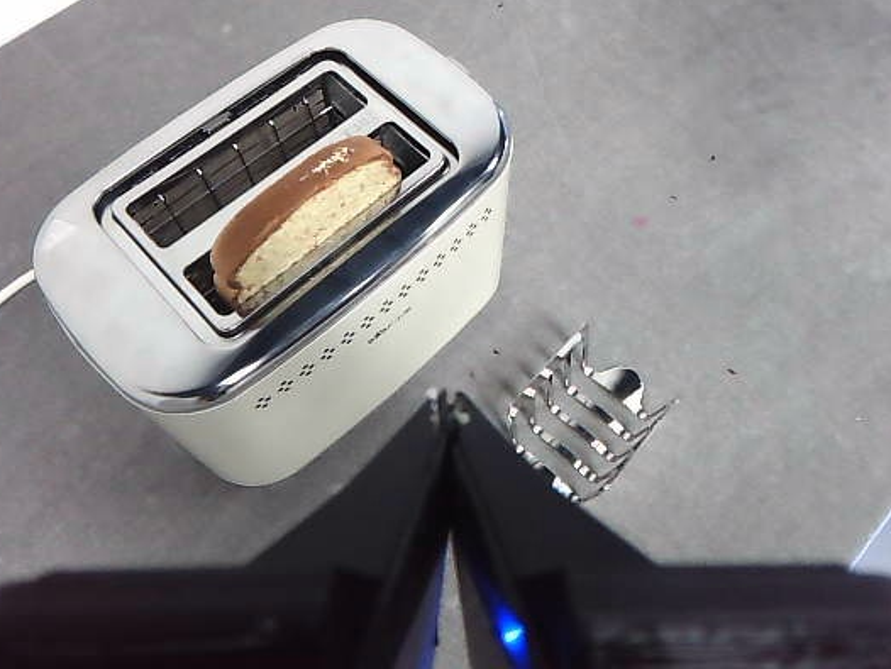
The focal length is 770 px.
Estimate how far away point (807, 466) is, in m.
0.51
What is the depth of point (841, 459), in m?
0.51
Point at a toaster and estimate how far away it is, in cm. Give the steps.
Position in the image: (285, 349)
Edges: (114, 389), (483, 88)
Size in the image = sqrt((483 - 114)^2 + (389 - 88)^2) = 476 px
True size ≈ 25.1 cm
Depth = focal length * true size / size in the image = 770 * 25.1 / 476 = 40.6 cm
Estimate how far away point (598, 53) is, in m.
0.69
